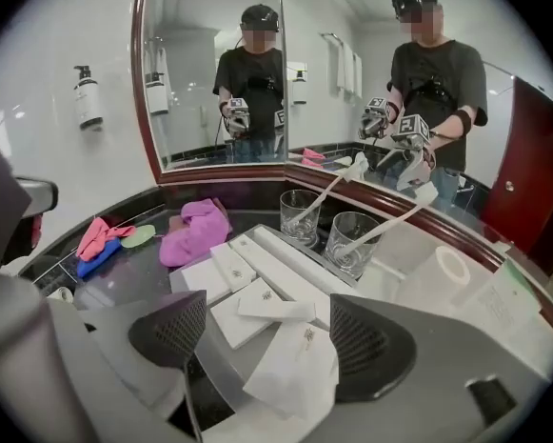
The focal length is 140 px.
Along the optical axis, what's the offset from the spot at pixel [329, 248] to the spot at pixel [358, 114]? Answer in a sentence.
=> The spot at pixel [358, 114] sits 900mm further back.
If I'm looking through this camera, how far away is the spot at pixel [145, 280]? Tell me briefly.
=> About 209mm from the camera.
how far between the spot at pixel [329, 248] and the spot at pixel [194, 170]
Tell me briefly.
=> Estimated: 365mm.
Measured from the camera, is the spot at pixel [286, 231] farther than the spot at pixel [194, 170]?
=> No.
Order the spot at pixel [187, 248] and the spot at pixel [193, 209] by distance to the camera: which is closest? Answer in a sentence.
=> The spot at pixel [187, 248] is closer.
Give the 3D distance separating the spot at pixel [145, 280] and the spot at pixel [358, 114]. Tell me briefly.
=> ~1828mm
Can you estimate how far the spot at pixel [193, 209] is from the spot at pixel [187, 248]? Tell me briefly.
=> About 133mm apart.
